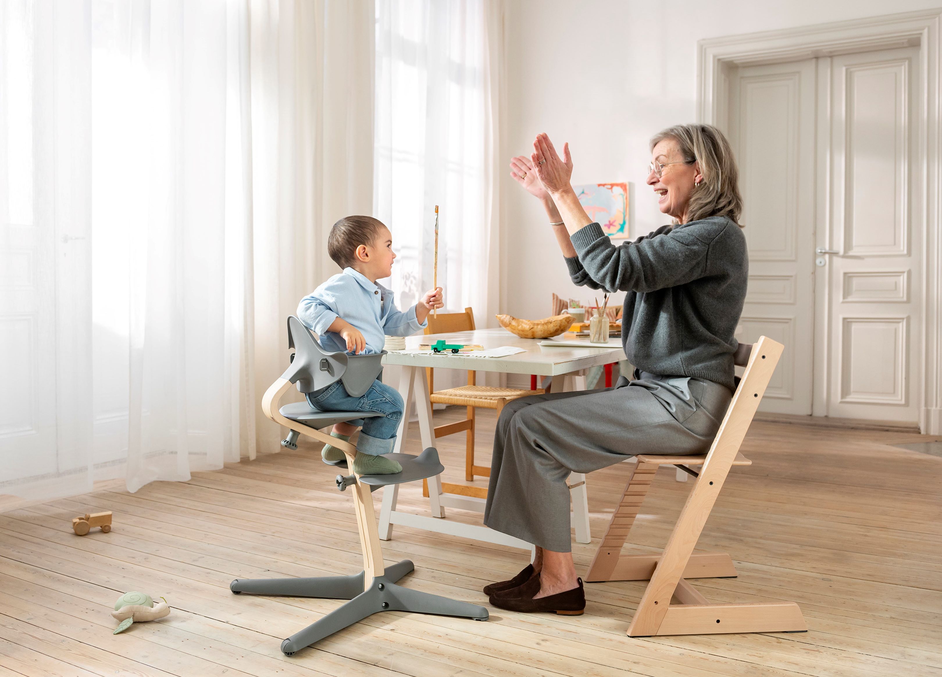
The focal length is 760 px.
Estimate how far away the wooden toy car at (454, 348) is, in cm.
219.9
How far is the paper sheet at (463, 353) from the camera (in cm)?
215.0
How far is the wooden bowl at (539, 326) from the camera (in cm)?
263.5
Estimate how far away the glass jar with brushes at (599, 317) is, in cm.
245.5
